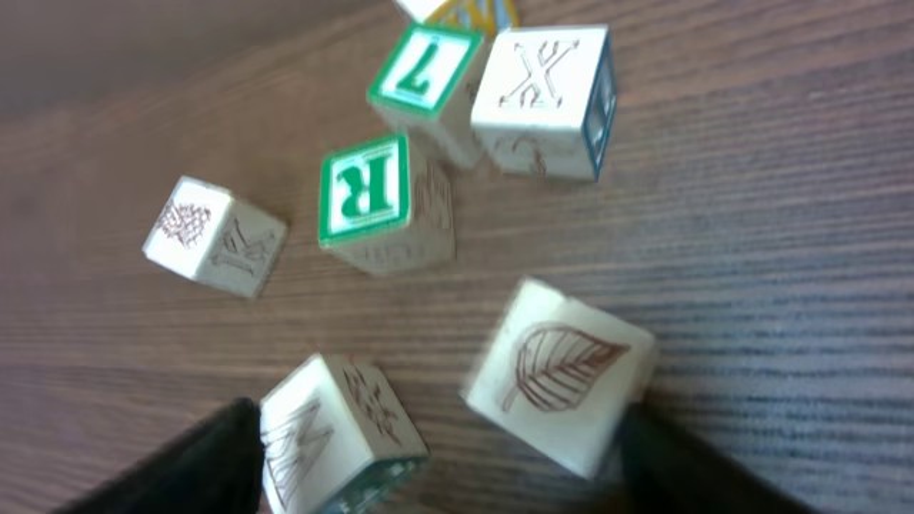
How wide is the green-edged white block near (386, 229) where the fingers would close on it (centimeters)? Just the number. 4
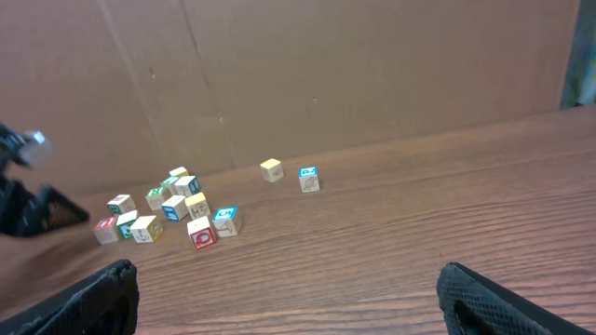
How wide is the red-marked cube near (201, 235) where the fingers would close on it (centimeters)? Just the number. 3
